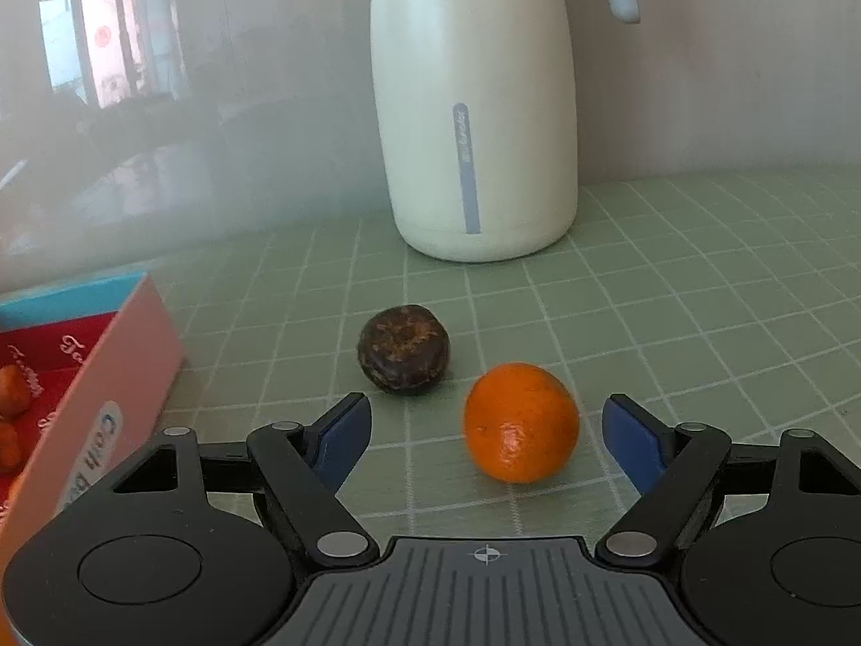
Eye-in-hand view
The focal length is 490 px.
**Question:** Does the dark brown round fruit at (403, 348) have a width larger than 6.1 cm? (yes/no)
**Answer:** No.

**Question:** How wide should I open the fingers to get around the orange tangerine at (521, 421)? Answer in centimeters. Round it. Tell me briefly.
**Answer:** In reality, the orange tangerine at (521, 421) is 4 cm wide.

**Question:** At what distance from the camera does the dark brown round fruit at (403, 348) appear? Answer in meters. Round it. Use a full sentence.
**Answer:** Looking through the camera, the dark brown round fruit at (403, 348) is about 0.22 m away.

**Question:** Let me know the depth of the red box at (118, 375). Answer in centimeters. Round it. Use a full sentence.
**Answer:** Measured from the camera, the red box at (118, 375) is 18 cm away.

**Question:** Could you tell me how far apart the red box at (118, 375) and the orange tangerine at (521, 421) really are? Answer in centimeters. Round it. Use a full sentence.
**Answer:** Between the red box at (118, 375) and the orange tangerine at (521, 421), the distance is 19 cm.

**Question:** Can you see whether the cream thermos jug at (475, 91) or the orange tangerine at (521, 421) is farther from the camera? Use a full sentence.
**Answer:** Of the cream thermos jug at (475, 91) and the orange tangerine at (521, 421), the one with the larger depth is the cream thermos jug.

